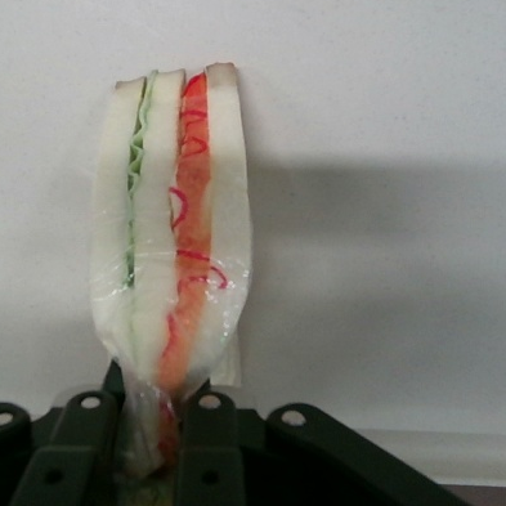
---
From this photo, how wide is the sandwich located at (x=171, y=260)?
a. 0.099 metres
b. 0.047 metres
b. 0.047 metres
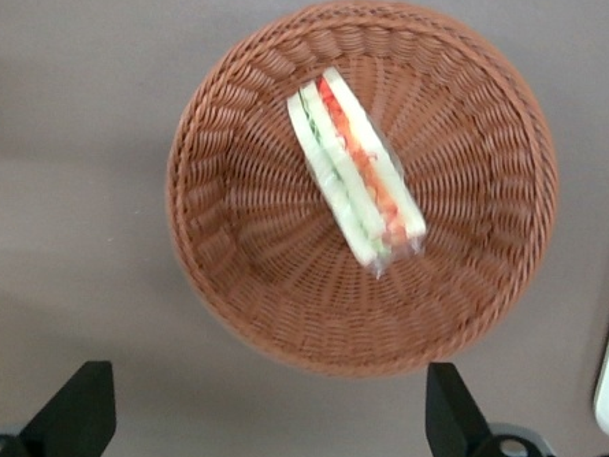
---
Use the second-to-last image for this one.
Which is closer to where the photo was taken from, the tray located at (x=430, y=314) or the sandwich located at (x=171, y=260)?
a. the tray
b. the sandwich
b. the sandwich
